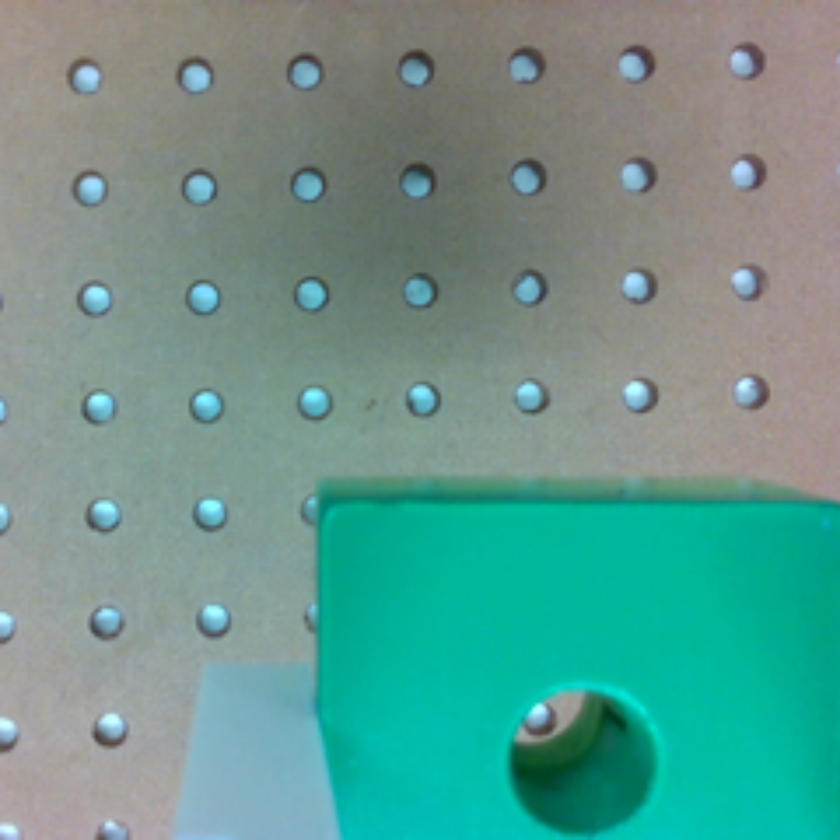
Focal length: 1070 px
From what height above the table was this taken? 25 centimetres
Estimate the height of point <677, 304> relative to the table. 0 centimetres
